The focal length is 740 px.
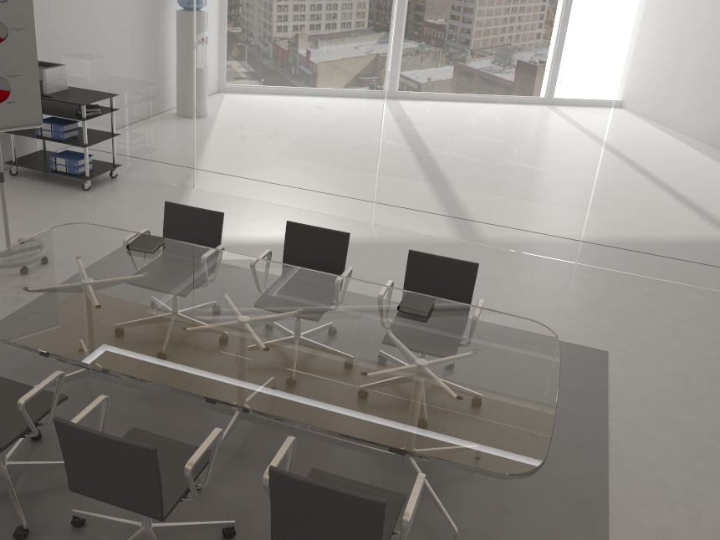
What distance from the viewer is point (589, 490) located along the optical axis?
3847mm

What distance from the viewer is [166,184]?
7477mm

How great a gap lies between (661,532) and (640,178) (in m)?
3.34

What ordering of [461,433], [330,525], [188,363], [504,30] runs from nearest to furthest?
[330,525] → [461,433] → [188,363] → [504,30]

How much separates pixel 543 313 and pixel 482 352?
7.21ft

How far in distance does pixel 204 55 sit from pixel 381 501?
5.41 metres

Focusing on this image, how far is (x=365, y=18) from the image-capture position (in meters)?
6.30

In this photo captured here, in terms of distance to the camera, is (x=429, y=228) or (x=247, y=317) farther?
(x=429, y=228)

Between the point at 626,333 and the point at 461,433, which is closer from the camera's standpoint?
the point at 461,433

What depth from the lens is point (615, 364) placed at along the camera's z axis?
16.5 ft

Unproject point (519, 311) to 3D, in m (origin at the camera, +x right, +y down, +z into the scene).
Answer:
(1.20, 0.31, 5.63)

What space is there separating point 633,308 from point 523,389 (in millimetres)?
2906

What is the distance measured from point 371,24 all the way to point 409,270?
9.20 feet

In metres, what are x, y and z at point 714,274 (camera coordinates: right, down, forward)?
(2.95, 0.04, 6.28)

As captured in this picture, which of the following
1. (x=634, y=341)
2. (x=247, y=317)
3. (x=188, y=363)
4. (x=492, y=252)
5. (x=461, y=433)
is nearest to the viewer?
(x=461, y=433)

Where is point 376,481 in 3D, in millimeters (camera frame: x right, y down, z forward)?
(83, 1060, 3745)

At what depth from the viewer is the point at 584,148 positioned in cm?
619

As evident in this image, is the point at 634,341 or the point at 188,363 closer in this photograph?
the point at 188,363

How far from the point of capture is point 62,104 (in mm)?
7204

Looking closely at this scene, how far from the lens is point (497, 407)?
3.17 metres

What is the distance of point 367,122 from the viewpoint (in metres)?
6.64

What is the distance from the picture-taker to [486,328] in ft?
12.5

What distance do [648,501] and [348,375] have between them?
69.1 inches
